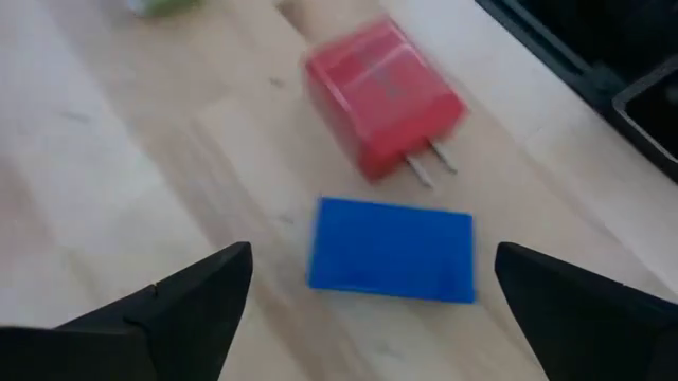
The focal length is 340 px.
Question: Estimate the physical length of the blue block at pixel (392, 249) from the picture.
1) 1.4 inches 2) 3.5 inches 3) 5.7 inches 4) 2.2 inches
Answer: 4

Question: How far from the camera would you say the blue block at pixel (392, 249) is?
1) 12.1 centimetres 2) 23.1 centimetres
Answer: 1

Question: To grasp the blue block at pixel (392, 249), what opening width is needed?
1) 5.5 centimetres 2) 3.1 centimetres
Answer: 2

